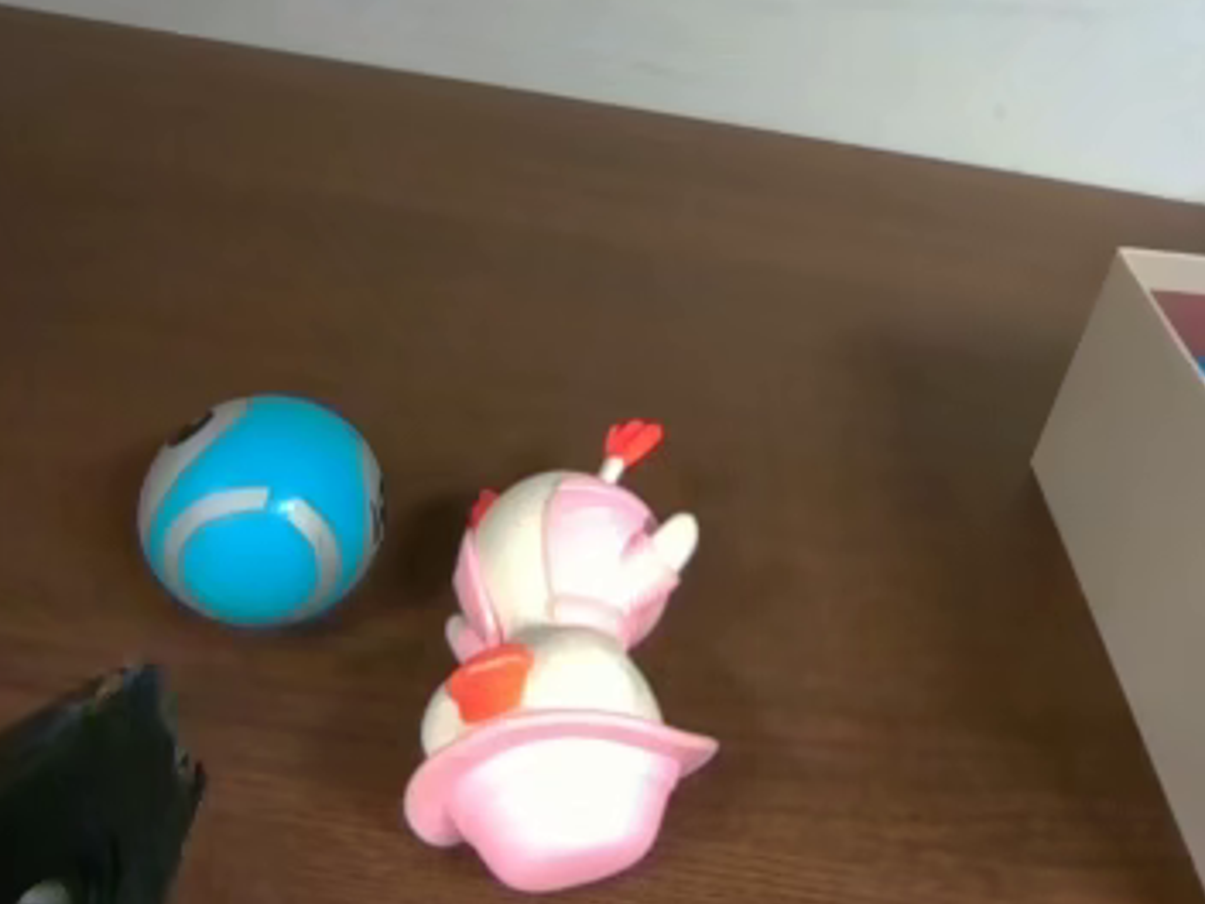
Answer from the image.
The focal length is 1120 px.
- From the viewpoint of someone standing in front of the camera but facing away from the lens, on which side, left or right, does the pink-and-white toy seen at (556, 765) sit relative to the blue ball?
= right
- For a person standing opposite the camera and facing it, which side of the blue ball is the pink-and-white toy on from their point of view, right or left?
= left
- In pixel coordinates with the origin at the top-left and y increasing downward, which has the smaller y value: the blue ball or the pink-and-white toy?
= the blue ball
